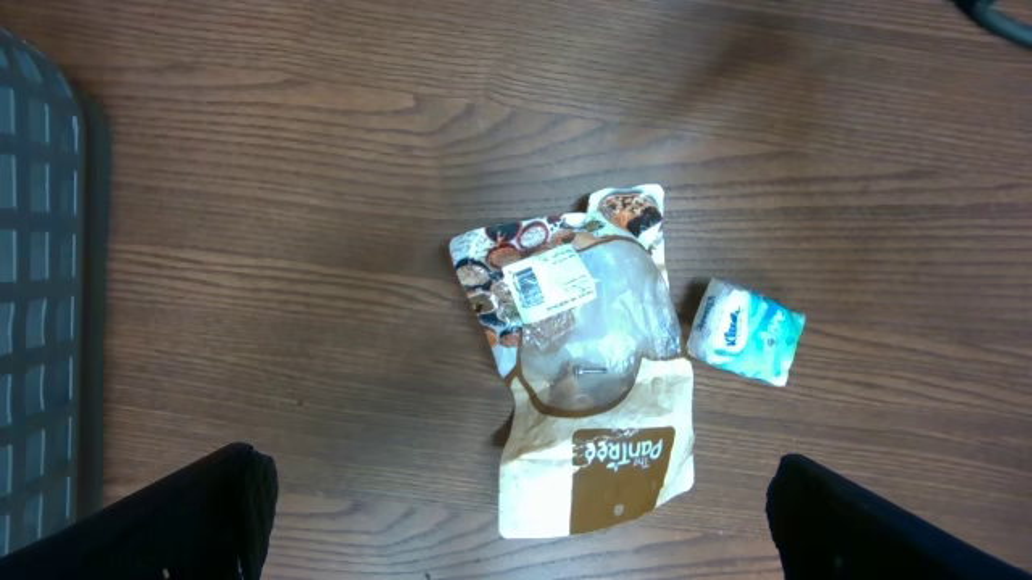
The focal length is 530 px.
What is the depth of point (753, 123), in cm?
36.7
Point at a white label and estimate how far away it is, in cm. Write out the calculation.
Pixel: (550, 281)
Edge pixels: (514, 296), (585, 270)
Span in pixels = sqrt((585 - 514)**2 + (296 - 270)**2) = 76 px
Physical span ~ 4.7 cm
Distance from the camera = focal length * physical span / span in pixels = 530 * 4.7 / 76 = 32.8 cm
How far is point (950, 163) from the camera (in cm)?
37.6
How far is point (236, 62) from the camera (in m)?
0.348
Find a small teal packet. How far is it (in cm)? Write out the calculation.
Pixel: (747, 331)
Edge pixels: (695, 316), (795, 349)
Span in pixels = sqrt((795 - 695)**2 + (349 - 316)**2) = 105 px
Physical span ~ 7.1 cm
Distance from the camera = focal length * physical span / span in pixels = 530 * 7.1 / 105 = 35.8 cm
